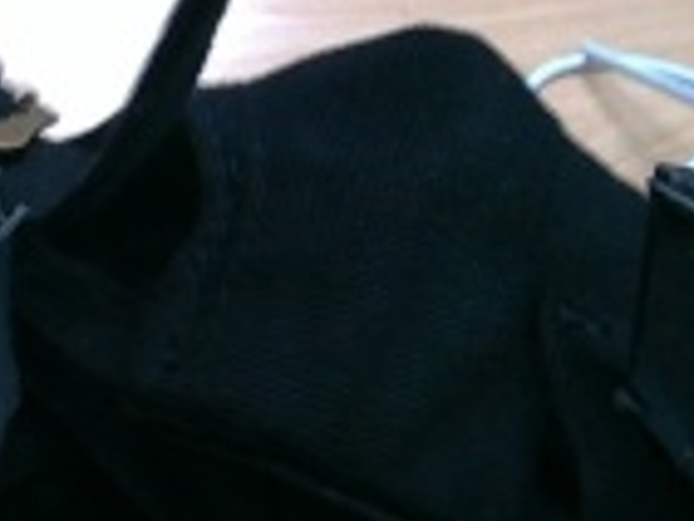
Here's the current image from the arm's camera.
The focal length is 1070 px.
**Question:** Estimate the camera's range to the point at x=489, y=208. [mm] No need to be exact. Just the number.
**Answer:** 116

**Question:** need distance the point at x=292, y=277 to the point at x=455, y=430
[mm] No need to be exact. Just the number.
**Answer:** 21

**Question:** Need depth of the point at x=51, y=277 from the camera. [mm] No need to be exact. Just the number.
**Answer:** 105

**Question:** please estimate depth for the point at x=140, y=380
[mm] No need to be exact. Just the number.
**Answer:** 98

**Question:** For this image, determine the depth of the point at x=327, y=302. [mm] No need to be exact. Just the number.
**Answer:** 109

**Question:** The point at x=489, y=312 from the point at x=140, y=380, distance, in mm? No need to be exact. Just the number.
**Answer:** 37

